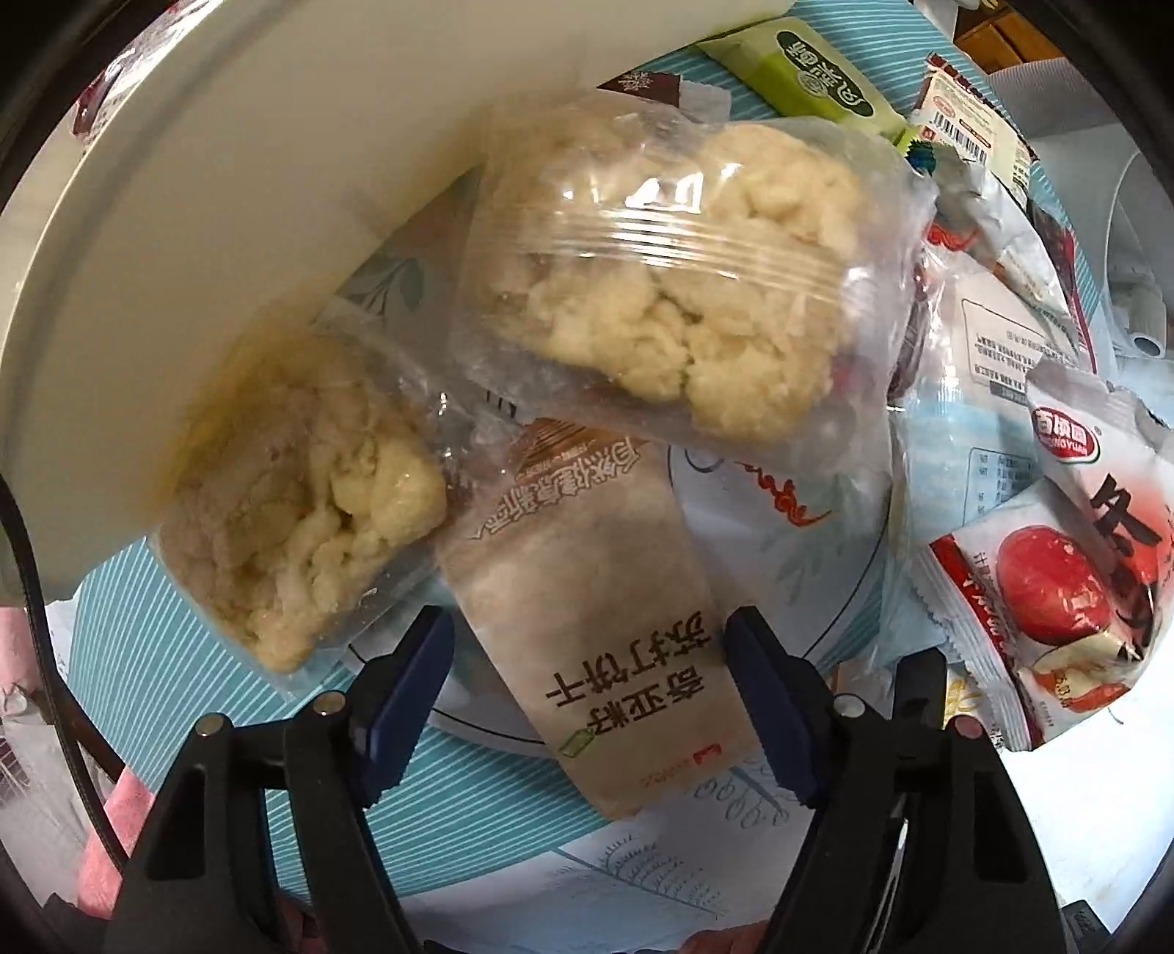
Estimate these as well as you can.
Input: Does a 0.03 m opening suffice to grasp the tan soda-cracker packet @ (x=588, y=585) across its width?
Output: no
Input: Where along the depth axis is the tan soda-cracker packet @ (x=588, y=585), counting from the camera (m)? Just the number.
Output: 0.090
